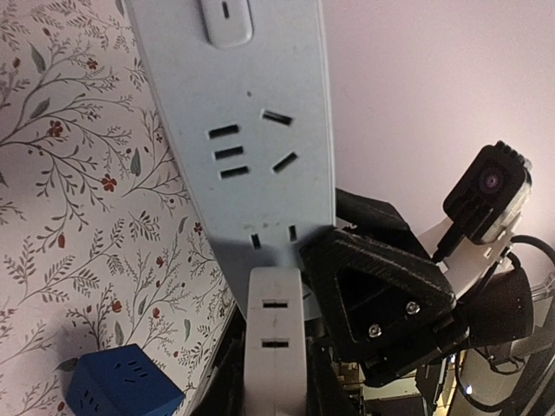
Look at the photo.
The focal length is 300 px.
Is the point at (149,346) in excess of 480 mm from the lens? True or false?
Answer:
false
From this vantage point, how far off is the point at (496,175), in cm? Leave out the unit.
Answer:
12.4
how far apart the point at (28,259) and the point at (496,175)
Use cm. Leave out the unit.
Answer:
29.9
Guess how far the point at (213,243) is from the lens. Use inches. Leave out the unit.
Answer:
3.7
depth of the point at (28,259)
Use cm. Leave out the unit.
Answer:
15.8
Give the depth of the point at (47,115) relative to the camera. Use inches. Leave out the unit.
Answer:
7.4
